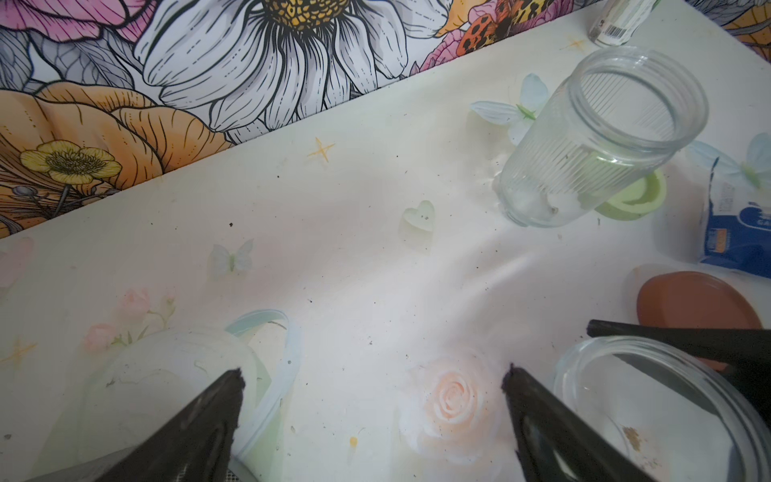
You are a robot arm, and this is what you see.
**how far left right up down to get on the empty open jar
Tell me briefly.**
Jog 13.5 cm right and 6.2 cm up.

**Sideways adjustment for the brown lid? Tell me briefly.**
It comes to 27.7 cm right.

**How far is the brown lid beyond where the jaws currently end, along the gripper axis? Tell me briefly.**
I'd say 12.0 cm.

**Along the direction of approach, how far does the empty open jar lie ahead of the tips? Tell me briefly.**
Around 10.7 cm to go.

